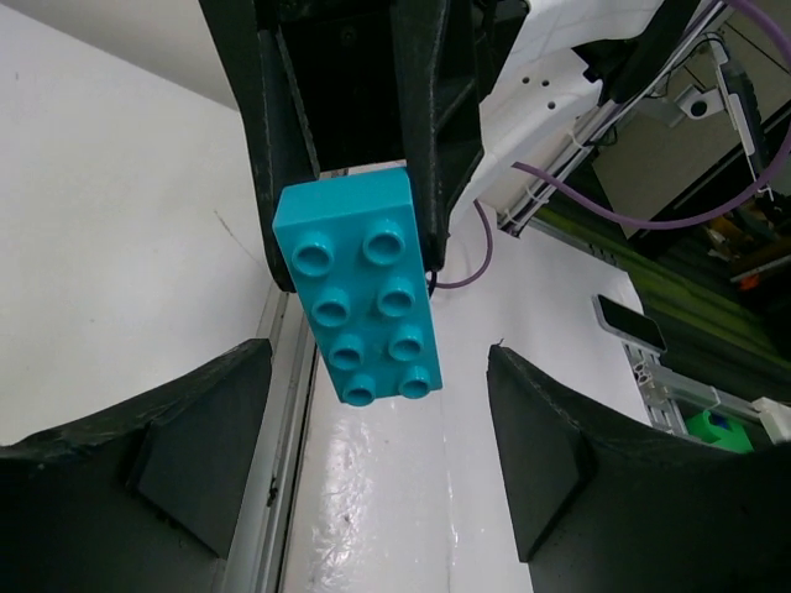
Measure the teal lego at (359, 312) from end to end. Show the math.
Real size ≈ 5.9 cm
Edge pixels: (336, 179), (374, 399)
Apparent size = √((374 - 336)² + (399 - 179)²) = 223 px
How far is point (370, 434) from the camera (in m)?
0.472
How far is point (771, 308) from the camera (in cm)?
385.5
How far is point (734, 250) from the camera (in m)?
4.267
